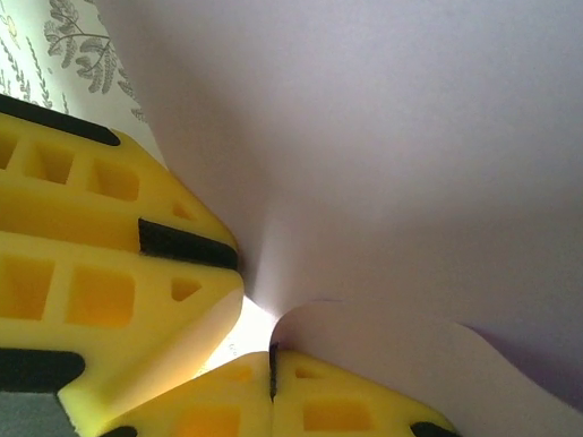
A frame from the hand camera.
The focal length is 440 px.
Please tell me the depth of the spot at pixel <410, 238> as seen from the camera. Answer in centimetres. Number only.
6.0
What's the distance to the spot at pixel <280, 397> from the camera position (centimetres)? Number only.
7.1
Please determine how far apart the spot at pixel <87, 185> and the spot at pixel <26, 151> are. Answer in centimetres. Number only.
1.3
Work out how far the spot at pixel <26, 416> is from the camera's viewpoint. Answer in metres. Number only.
0.057
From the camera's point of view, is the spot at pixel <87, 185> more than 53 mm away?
yes
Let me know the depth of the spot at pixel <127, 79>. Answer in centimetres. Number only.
10.3
